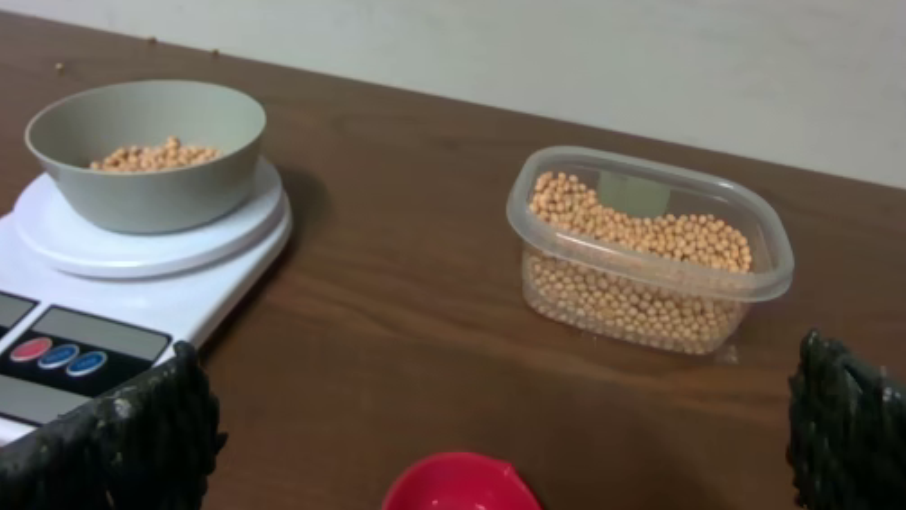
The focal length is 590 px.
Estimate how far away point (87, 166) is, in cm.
33.8
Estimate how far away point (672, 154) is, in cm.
59.6
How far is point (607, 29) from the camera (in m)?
0.575
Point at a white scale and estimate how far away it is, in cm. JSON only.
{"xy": [62, 301], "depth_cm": 28.7}
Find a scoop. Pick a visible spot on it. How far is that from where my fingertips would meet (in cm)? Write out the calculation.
Where the fingertips would meet: pixel (490, 411), depth ≈ 9.5 cm
Scoop: pixel (458, 489), depth ≈ 22.9 cm
Forward = object depth - fingertip depth = 22.9 - 9.5 = 13.4 cm
Right of the fingertips ≈ -1.3 cm
Down from the fingertips ≈ 8.0 cm
Total distance = √(forward² + right² + down²) = √(13.4² + (-1.3)² + 8.0²) = 15.7 cm
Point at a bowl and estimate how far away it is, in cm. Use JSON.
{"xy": [119, 116], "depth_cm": 35.7}
